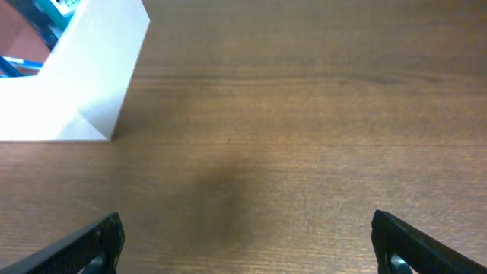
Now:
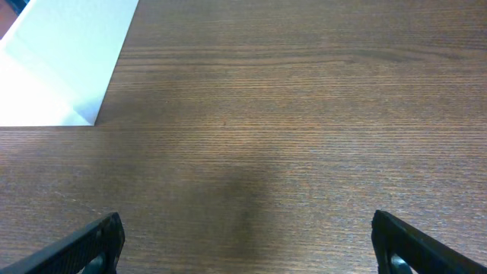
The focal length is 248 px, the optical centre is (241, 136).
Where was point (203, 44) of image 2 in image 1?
[209, 65]
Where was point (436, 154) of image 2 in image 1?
[416, 168]
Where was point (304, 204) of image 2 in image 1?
[299, 212]
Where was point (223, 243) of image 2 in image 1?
[227, 246]
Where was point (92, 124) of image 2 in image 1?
[108, 138]
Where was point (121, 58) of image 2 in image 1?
[134, 77]
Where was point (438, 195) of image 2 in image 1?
[417, 204]
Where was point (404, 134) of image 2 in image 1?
[389, 150]
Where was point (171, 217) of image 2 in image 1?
[181, 223]
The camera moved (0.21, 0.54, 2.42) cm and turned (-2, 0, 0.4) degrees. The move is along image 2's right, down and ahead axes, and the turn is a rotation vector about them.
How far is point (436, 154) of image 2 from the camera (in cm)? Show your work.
Same point in image 1: (416, 168)
Lens distortion: small
With the camera's turn undone = (416, 168) rotated by (2, 0, -0.4) degrees = (416, 158)
Parallax in x = 416 - 436 = -20 px
Pixels from centre = 416 - 241 = 175 px
Depth = (focal length × move right - pixels from centre × move ahead) / parallax = (248 × 0.21 - 175 × 2.42) / (-20) = (52.08 - 423.5) / (-20) = -371.42 / (-20) = 18.6 cm
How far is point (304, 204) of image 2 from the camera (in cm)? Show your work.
Same point in image 1: (299, 212)
Lens distortion: small
With the camera's turn undone = (299, 212) rotated by (2, 0, -0.4) degrees = (299, 202)
Parallax in x = 299 - 304 = -5 px, too small to triangulate
Depth by eye ≈ 17.7 cm
